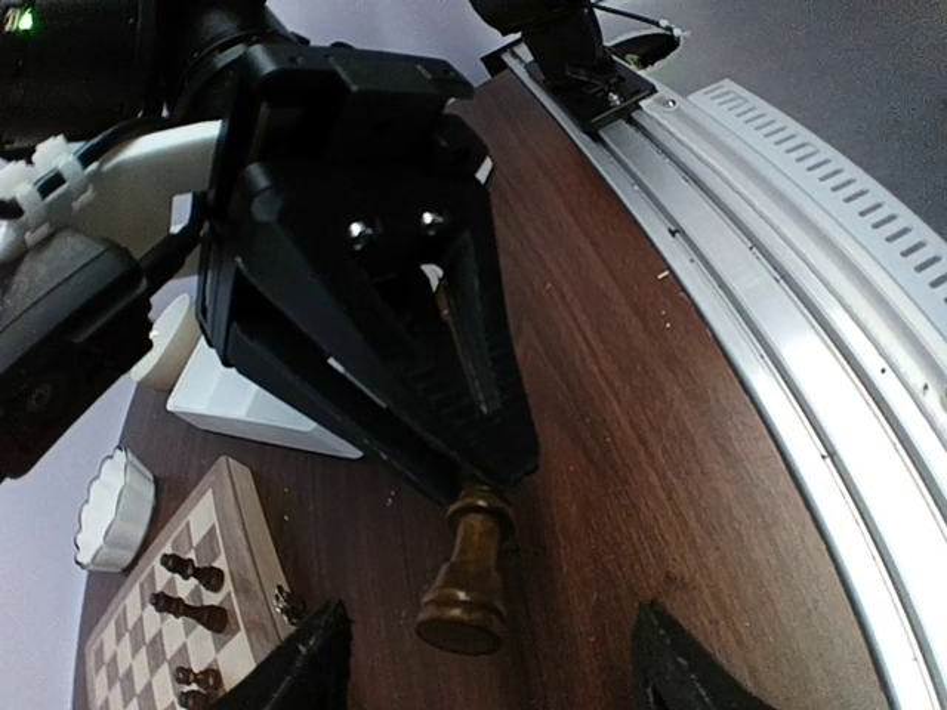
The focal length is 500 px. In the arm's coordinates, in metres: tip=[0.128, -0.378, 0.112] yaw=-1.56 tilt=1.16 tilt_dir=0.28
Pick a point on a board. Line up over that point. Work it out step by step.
Board: at (136, 647)
Going straight down, the gripper lands at: (493, 627)
Offset right in the image ≈ -0.356 m
Offset up in the image ≈ -0.016 m
Image right, in the arm's axes = (cos(yaw), sin(yaw)) = (cos(-1.56), sin(-1.56)) = (0.011, -1.000)
Image up, in the arm's axes = (-sin(yaw), cos(yaw)) = (1.000, 0.011)
Move = offset right × image right + offset up × image up = -0.356 × (0.011, -1.000) + (-0.016) × (1.000, 0.011) = (-0.020, 0.356) m
Target = tip + move = (0.128, -0.378) + (-0.020, 0.356) = (0.108, -0.022) m
Distance to move = √((-0.020)² + 0.356²) = 0.357 m
Lined up already (within 0.02 m)? 0.357 ≥ 0.02, so no
